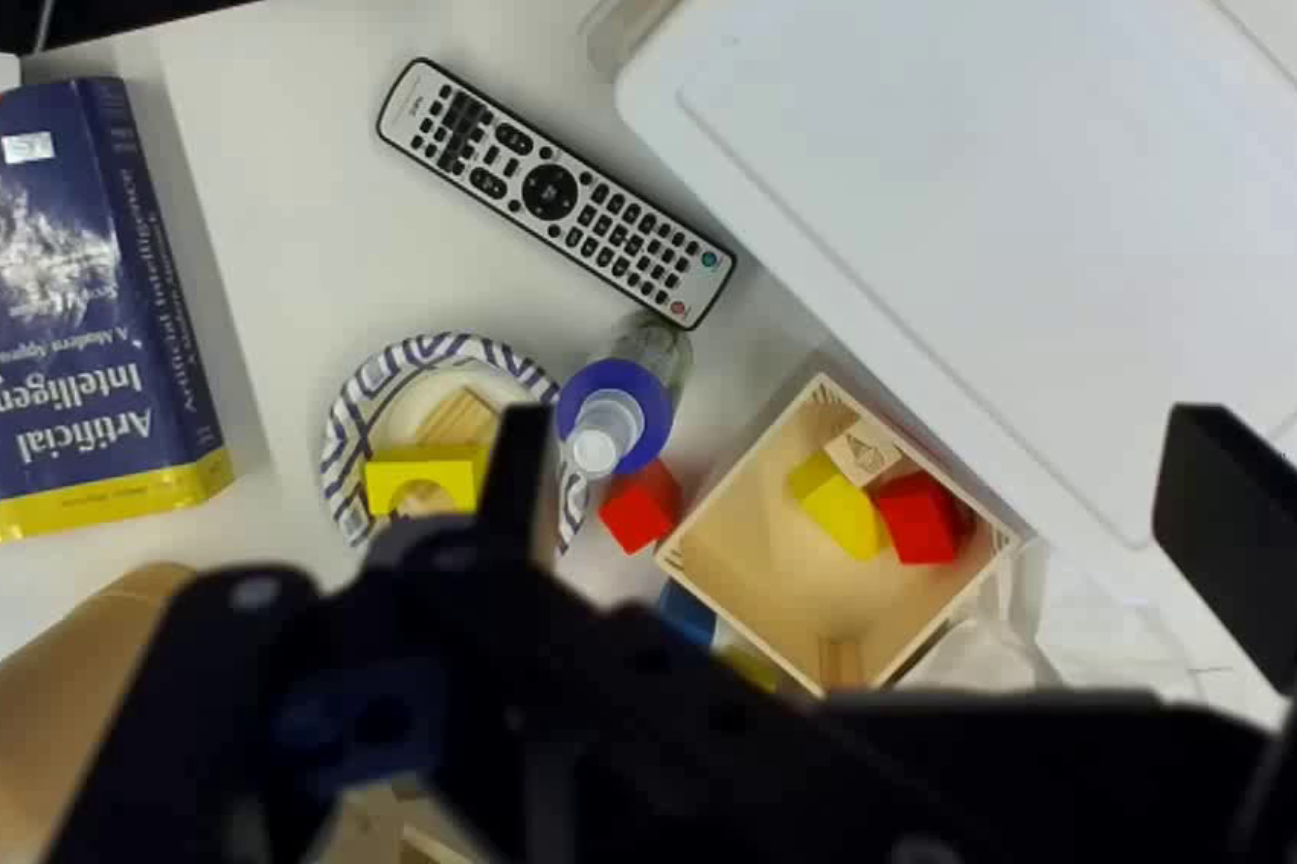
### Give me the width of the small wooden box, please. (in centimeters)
It measures about 14.1 centimetres.

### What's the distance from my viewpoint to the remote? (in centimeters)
The depth is 60.3 centimetres.

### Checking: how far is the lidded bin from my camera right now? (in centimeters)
The lidded bin sits about 48.1 centimetres away.

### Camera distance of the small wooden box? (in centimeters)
64.5 centimetres from the camera.

